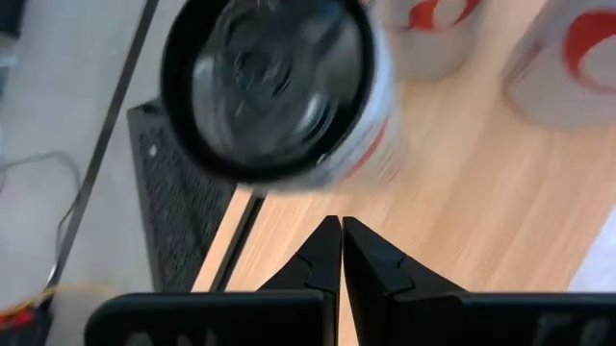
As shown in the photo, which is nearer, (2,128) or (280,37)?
(280,37)

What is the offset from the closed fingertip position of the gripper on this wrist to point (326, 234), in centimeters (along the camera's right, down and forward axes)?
(-0.6, -0.3, -2.1)

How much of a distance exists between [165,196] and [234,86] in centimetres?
64.9

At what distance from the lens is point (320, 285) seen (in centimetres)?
6.1

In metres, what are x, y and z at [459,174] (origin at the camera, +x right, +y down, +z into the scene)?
(0.090, -0.001, 0.188)

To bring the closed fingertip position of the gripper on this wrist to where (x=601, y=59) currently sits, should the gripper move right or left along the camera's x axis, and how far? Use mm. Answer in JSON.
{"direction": "right", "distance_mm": 89}

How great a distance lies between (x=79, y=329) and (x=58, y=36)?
151.7 cm

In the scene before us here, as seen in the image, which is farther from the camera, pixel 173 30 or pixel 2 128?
pixel 2 128

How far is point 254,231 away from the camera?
0.764 ft

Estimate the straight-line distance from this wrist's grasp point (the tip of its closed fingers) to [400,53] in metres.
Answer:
0.109

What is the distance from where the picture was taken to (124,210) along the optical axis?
56.22 inches

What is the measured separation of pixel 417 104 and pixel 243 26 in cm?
15.3

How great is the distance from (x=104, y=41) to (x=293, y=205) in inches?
70.29

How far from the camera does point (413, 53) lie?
16.2cm

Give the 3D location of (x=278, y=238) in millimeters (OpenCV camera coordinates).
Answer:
(-23, 45, 224)

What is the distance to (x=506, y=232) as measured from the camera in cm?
17.8

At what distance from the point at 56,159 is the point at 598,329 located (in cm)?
208.9

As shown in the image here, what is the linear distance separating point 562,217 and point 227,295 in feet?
0.658

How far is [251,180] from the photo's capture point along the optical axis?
0.230ft

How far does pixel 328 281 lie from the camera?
0.063 meters

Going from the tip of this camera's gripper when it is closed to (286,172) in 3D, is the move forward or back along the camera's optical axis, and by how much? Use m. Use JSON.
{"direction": "back", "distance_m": 0.042}

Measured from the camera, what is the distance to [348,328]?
0.670 feet

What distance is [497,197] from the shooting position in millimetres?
181

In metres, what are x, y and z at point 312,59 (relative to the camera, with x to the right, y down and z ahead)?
(0.000, -0.025, 0.067)

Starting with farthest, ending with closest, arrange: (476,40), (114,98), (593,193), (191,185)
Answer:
(114,98) > (191,185) > (476,40) > (593,193)

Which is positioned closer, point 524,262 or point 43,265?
point 524,262

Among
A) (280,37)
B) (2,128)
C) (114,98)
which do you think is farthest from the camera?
(2,128)
